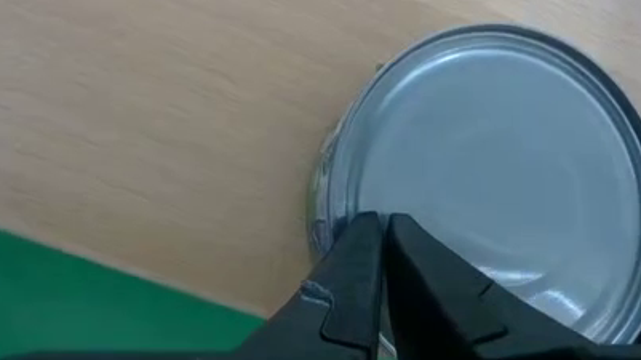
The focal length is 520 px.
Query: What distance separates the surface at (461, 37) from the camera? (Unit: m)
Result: 0.134
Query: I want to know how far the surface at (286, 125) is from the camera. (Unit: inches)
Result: 5.5
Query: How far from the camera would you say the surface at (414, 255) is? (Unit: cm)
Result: 8.6
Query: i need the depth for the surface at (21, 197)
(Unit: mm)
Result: 125
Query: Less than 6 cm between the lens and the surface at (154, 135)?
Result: No
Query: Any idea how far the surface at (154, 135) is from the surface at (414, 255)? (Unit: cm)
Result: 7.8
